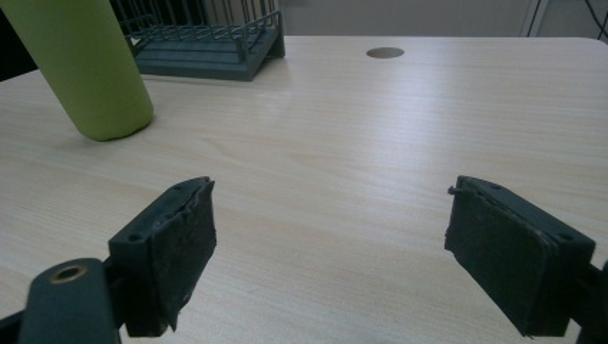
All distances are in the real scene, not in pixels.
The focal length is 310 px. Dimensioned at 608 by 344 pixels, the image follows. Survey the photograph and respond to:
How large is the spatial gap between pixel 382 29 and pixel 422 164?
5.071ft

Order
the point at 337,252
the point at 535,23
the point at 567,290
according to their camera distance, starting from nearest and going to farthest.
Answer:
the point at 567,290 → the point at 337,252 → the point at 535,23

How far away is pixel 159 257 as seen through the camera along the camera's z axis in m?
0.07

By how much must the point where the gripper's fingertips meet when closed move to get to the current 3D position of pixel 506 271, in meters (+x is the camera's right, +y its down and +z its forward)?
(0.040, 0.017, -0.039)

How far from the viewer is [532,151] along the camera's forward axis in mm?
225

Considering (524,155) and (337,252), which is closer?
(337,252)

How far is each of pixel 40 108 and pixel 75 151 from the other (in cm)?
15.5

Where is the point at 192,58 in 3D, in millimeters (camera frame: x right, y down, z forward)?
(-147, -151, 413)

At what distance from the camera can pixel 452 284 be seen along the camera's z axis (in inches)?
5.76

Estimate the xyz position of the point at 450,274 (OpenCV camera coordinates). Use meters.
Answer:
(0.072, 0.050, 0.151)

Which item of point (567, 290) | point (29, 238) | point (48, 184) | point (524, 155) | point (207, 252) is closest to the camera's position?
point (567, 290)

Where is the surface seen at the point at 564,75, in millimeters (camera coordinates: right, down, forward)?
(276, -102, 328)

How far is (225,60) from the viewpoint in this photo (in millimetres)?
390

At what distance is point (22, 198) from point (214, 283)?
182 mm

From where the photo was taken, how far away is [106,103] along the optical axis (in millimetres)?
271

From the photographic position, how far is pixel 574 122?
0.25m

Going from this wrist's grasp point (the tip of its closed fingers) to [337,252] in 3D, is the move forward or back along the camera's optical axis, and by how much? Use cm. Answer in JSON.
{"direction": "forward", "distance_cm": 5.4}

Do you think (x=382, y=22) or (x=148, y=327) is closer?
(x=148, y=327)

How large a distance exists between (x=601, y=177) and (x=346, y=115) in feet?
0.61

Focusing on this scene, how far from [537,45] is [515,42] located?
0.03m

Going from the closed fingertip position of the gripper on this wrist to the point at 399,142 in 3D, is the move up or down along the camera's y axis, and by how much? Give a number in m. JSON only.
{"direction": "up", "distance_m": 0.030}

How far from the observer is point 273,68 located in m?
0.42

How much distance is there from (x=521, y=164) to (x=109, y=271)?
24.5cm

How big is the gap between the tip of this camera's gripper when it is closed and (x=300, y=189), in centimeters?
10.0

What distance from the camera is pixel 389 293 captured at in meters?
0.15

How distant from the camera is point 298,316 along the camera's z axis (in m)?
0.14

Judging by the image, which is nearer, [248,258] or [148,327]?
[148,327]
